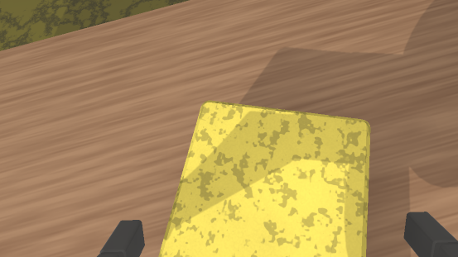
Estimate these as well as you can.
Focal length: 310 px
Move the jaws to point at the sponge located at <267, 217>: how far each way? (in cm) Reply in plain English.

The alignment correction needed for the sponge located at <267, 217> in the gripper's own frame is 0.3 cm to the left and 0.6 cm up.

Is the gripper currently to the right of the point at <108, 60>, so that it must move left? (yes/no)

yes

In order to align with the point at <309, 151>, should the arm translate left or right? Reply in plain English.

With respect to the fingers, the point at <309, 151> is located on the right.

Is the point at <420, 7> less than 6.9 cm from where the fingers end? (yes/no)

no

Suppose you drive the end effector forward by 4.5 cm. Would you still come up short of the point at <108, 60>? (yes/no)

yes

